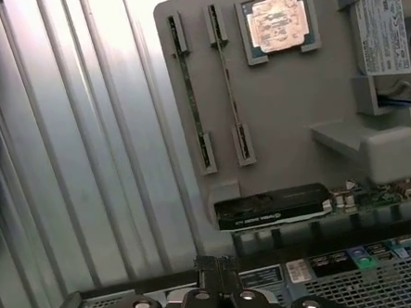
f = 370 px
Q: So how far away from us is the tray near column 293, row 114 in this picture, in mm?
A: Approx. 341 mm
Q: distance from camera to pixel column 372, row 170, in mm?
A: Approx. 214 mm
Q: What distance is pixel column 202, row 88 from the camera at, in mm?
A: Approx. 341 mm
Q: Pixel column 242, row 196 is how far from the camera, in mm?
A: Approx. 354 mm
Q: If I'm looking through this camera, how far away is pixel column 312, row 160, in mm?
A: Approx. 348 mm
Q: Please determine how far apart pixel column 41, row 221 and the tray near column 293, row 114 are. Give it in mm.
A: Approx. 281 mm
